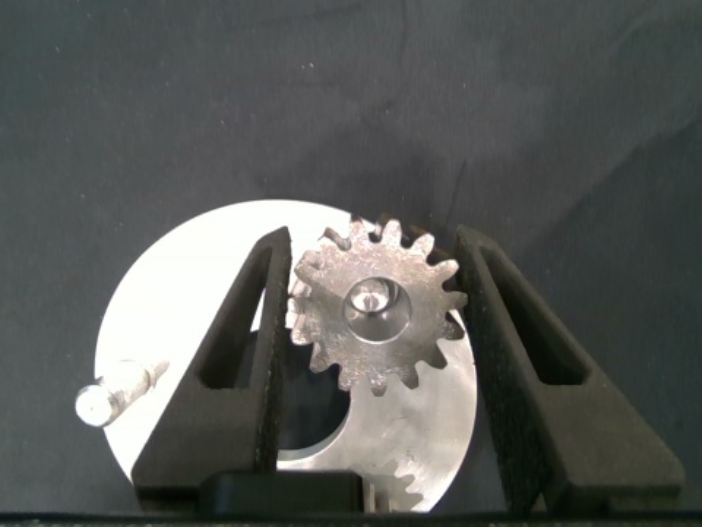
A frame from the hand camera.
(1) Is the separation between the bare pin at pixel [123, 394] and the camera under 0.06 m? (yes/no)
Solution: No
(2) Pixel [560, 479] vs pixel [315, 172], which is nearer the lens?
Solution: Pixel [560, 479]
(3) Along the viewing direction, how far away is pixel [609, 97]?
Solution: 0.156 m
(4) Which has the larger depth value, pixel [268, 267] or pixel [338, 461]?
Solution: Pixel [338, 461]
(5) Which sits in front relative to the camera, pixel [588, 70] or pixel [484, 248]?
Solution: Pixel [484, 248]
(6) I need the actual distance from the bare pin at pixel [123, 394] to pixel [338, 461], not the on-screen one.
Solution: 0.079 m
